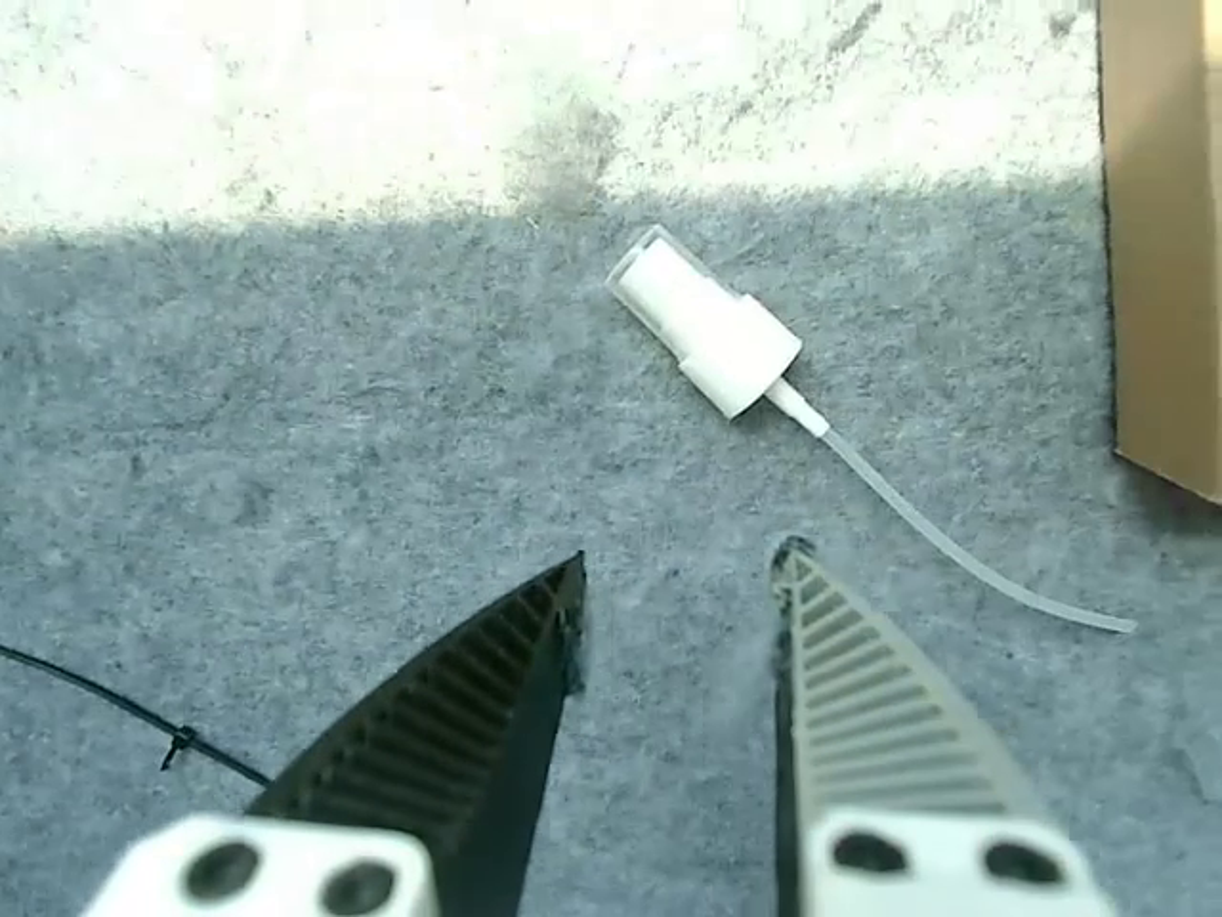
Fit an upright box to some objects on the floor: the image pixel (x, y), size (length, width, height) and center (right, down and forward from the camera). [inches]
- white spray pump nozzle: [726, 342]; [1.6, 0.8, 0.8]; [0.7, -1.2, 7.3] in

